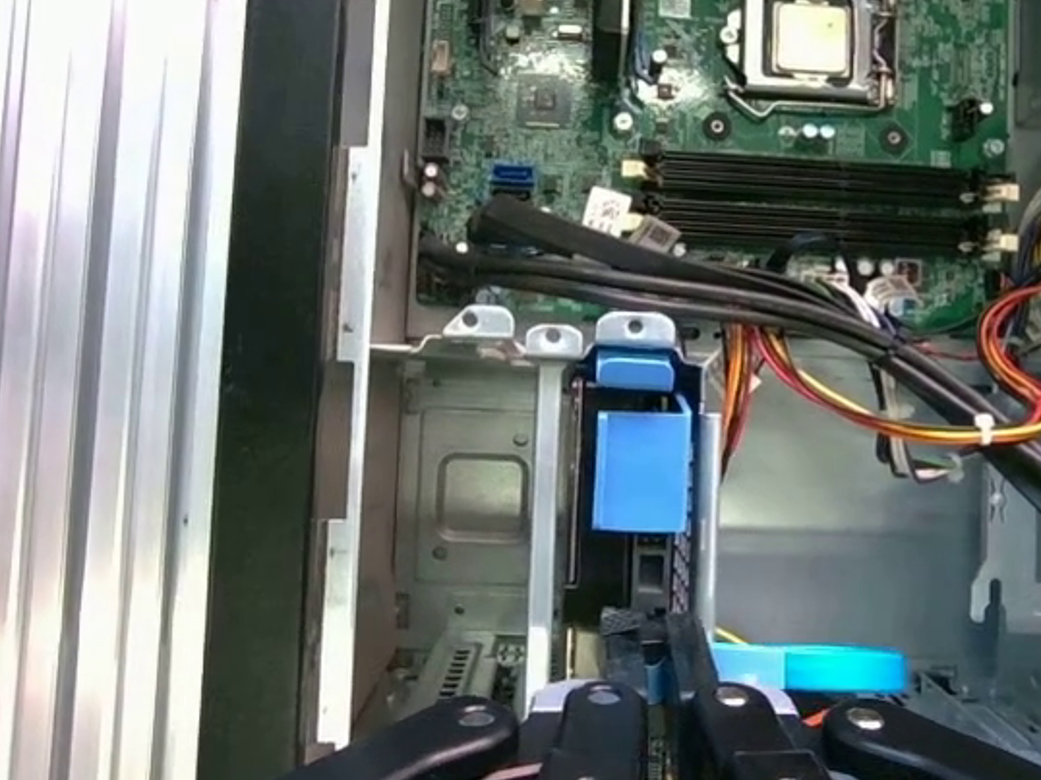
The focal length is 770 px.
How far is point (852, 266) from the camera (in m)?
0.30
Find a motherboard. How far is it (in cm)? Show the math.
Pixel: (742, 66)
Opposite edges: (424, 86), (1007, 98)
Size in pixels = sqrt((1007 - 424)^2 + (98 - 86)^2) = 583 px
Actual size ≈ 24.6 cm
Depth = focal length * actual size / size in pixels = 770 * 24.6 / 583 = 32.5 cm
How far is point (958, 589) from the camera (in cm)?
33.0
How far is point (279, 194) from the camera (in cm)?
15.1
